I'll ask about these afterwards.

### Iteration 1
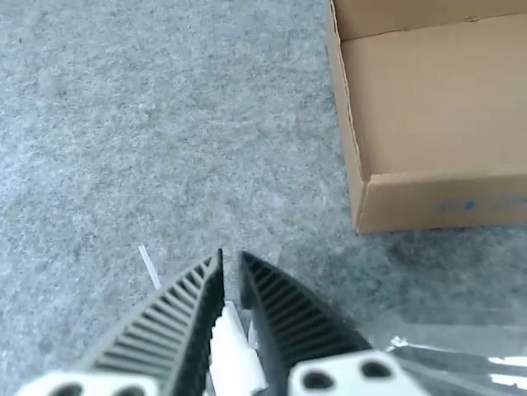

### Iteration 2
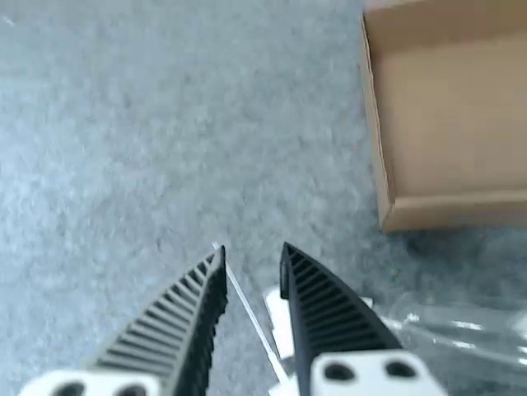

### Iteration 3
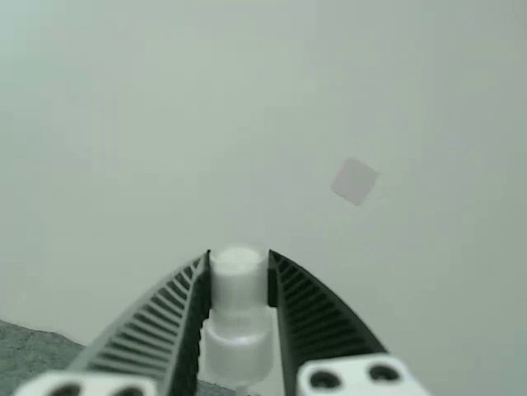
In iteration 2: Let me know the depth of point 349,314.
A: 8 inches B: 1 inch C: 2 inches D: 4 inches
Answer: D

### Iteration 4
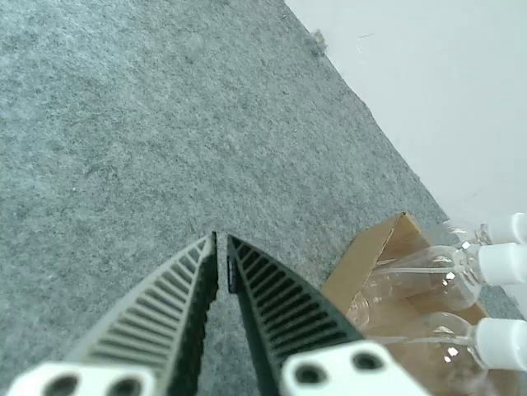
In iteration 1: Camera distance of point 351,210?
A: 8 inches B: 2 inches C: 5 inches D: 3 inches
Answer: A
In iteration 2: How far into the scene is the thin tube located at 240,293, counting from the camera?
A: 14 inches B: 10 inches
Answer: B
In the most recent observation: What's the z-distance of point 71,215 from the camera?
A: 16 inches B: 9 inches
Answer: B
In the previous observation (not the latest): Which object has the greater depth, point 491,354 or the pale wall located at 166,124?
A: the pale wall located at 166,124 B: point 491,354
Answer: B
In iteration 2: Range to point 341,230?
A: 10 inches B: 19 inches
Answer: A
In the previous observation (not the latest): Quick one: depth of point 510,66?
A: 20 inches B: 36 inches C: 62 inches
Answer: A
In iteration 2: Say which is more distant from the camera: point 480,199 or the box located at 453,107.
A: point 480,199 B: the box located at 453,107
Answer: B
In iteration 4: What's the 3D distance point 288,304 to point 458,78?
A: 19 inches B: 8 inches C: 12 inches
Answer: A
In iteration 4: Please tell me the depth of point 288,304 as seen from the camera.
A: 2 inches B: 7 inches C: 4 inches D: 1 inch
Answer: C
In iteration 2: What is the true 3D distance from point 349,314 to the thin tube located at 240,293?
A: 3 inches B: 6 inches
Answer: B
